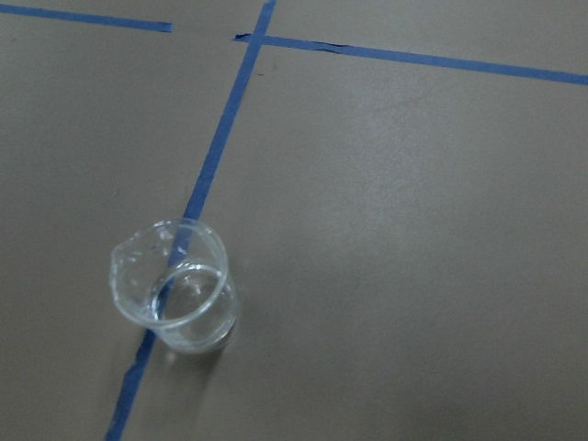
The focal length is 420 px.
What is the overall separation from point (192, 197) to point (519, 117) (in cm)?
23.2

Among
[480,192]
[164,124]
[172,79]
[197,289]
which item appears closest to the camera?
[197,289]

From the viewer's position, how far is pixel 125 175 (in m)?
0.279

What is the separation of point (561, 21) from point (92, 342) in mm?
414

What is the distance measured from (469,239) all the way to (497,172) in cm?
5.5

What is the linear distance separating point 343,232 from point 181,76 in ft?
0.571

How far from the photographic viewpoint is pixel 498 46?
33.1cm

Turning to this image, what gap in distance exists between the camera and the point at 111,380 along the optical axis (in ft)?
0.722

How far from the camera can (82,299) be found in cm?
24.0

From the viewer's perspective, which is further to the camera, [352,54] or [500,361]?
[352,54]

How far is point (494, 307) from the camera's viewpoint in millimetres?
236

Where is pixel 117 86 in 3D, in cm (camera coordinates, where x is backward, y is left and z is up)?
(-31.6, 13.2, 9.8)

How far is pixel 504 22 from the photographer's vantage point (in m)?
0.344

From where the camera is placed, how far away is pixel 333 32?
0.340 metres

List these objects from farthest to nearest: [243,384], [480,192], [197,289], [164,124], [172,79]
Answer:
[172,79] → [164,124] → [480,192] → [197,289] → [243,384]

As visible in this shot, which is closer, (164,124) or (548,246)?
(548,246)

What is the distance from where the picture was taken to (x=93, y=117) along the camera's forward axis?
30.2 cm

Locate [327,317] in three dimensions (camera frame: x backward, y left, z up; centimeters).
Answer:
(-23.4, -1.8, -5.4)

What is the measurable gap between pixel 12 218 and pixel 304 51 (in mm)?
235

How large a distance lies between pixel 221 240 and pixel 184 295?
3.9 cm

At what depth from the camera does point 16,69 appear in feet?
1.068

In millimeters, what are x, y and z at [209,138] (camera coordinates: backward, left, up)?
(-292, 59, 56)

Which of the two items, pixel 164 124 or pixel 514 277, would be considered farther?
pixel 164 124
